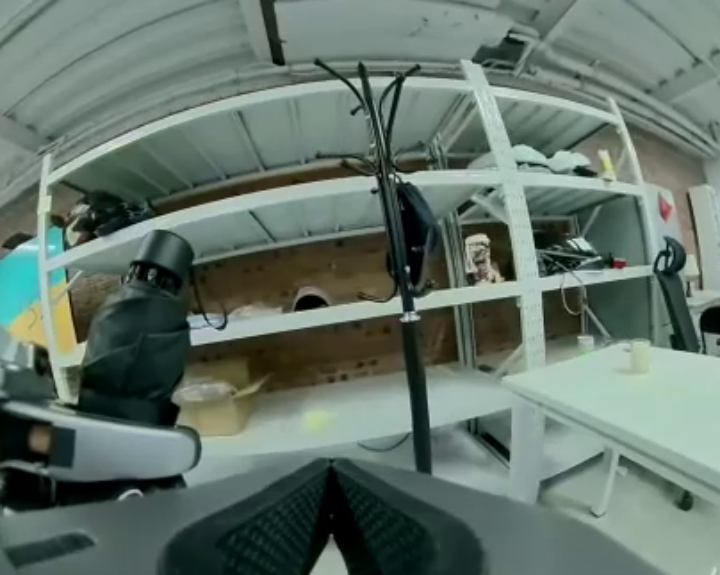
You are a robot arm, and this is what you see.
The camera sees the coat rack at (410, 330) at a depth of 67.8 cm.
Out of the spot at (241, 397) and the spot at (458, 351), the one further from the camera is the spot at (458, 351).
In camera coordinates, the spot at (496, 267) has a depth of 116.0 cm.
In camera coordinates, the spot at (310, 445) has a depth of 82.3 cm.
The camera's distance to the spot at (548, 298) comes out to 168.5 cm.
The actual distance between the coat rack at (410, 330) and the spot at (458, 351) is close to 100.1 cm.
When the spot at (280, 137) and the spot at (148, 485) are compared by camera distance, the farther is the spot at (280, 137).
